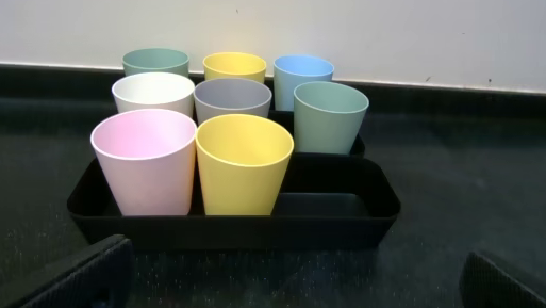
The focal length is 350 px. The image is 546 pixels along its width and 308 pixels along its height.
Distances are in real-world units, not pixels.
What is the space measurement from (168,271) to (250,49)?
1.095 feet

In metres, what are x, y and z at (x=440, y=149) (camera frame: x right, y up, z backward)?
(0.229, 0.006, -0.467)

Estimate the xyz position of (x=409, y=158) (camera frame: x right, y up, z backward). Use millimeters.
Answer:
(175, -5, -439)

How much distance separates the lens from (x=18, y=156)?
15.05 inches

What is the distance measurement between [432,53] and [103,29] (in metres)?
0.468

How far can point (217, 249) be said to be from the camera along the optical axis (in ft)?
0.940

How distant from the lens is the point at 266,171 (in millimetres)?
249

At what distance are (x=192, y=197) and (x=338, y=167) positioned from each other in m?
0.146

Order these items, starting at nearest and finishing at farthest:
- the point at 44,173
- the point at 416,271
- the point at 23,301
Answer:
the point at 23,301 → the point at 416,271 → the point at 44,173

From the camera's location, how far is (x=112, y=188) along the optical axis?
26.4cm

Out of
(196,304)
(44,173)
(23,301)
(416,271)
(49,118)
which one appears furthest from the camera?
(49,118)

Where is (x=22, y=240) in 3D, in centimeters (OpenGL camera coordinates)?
(-20.4, -7.0, -28.2)

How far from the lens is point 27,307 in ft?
0.206

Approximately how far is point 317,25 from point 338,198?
0.839 ft

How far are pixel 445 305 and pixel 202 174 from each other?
0.212 meters

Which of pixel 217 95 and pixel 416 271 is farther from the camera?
pixel 217 95

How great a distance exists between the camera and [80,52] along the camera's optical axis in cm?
49.1

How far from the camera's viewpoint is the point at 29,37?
47.7 cm

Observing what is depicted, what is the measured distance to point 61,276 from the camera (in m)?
0.075

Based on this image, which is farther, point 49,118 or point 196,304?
point 49,118

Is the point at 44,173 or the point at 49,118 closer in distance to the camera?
the point at 44,173

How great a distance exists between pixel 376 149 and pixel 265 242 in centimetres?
23.3

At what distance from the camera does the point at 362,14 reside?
1.550 ft
